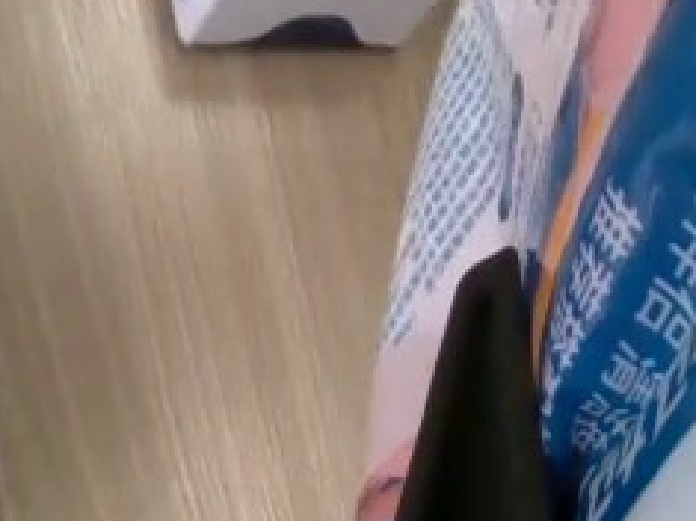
Which of pixel (x=57, y=442) or pixel (x=318, y=72) is the shorter distance from the camera?
a. pixel (x=318, y=72)
b. pixel (x=57, y=442)

b.

Need depth of pixel (x=226, y=182) from the camera.
a. 85.8 centimeters
b. 42.6 centimeters
c. 348.7 centimeters
d. 173.0 centimeters

b.

Could you tell me how far apart pixel (x=318, y=72) and pixel (x=226, y=182) really are?
a. 7.3 centimeters
b. 2.0 centimeters
c. 3.8 centimeters

a.

Please compute the straight-line distance between pixel (x=42, y=489) and pixel (x=57, y=442).

1.8 centimeters

Looking at this photo, what's the depth of pixel (x=102, y=119)?
a. 20.4 centimeters
b. 83.1 centimeters
c. 10.1 centimeters
d. 41.1 centimeters

d.

